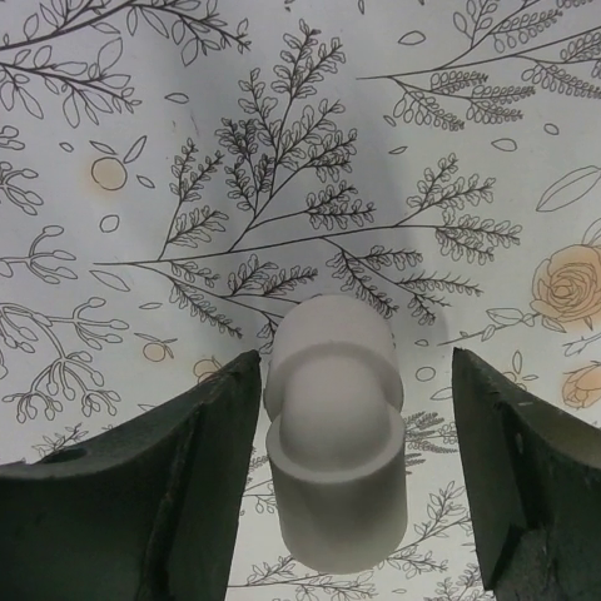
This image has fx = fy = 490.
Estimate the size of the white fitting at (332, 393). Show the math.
True size ≈ 7.2 cm
Endpoints: (329, 295), (340, 572)
Apparent size = √((340 − 329)² + (572 − 295)²) = 277 px
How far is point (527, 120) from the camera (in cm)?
13.1
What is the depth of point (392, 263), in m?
0.14
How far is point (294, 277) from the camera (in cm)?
14.5
